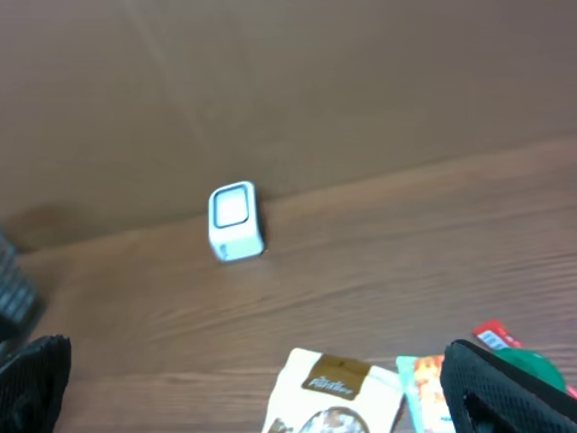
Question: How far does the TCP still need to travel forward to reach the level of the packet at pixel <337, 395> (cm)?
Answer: 25.2 cm

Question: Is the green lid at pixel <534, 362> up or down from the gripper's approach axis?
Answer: down

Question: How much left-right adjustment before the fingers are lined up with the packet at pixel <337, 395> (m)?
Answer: right by 0.091 m

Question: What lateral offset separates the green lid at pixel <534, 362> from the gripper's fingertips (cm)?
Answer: right by 25.1 cm

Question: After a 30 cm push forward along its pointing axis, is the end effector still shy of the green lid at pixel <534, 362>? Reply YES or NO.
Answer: NO

